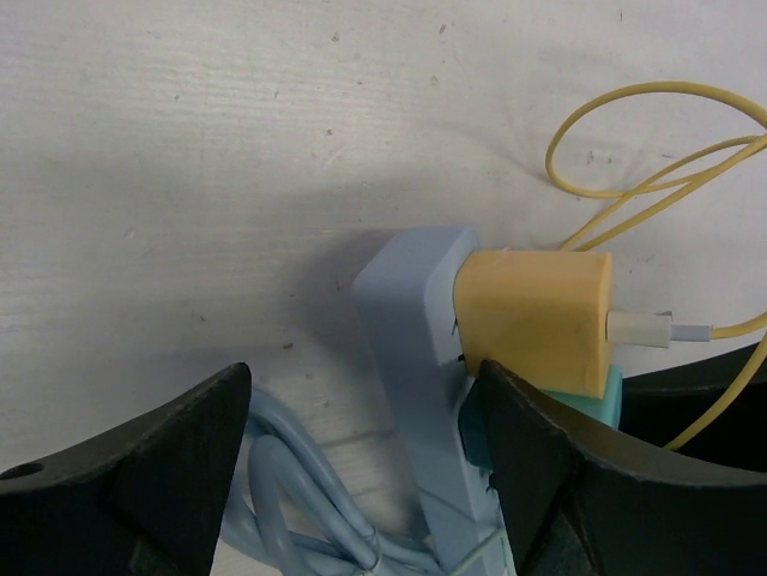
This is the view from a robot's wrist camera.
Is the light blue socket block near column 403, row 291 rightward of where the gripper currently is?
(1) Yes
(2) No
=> 1
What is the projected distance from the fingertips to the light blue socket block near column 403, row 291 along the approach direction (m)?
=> 0.010 m
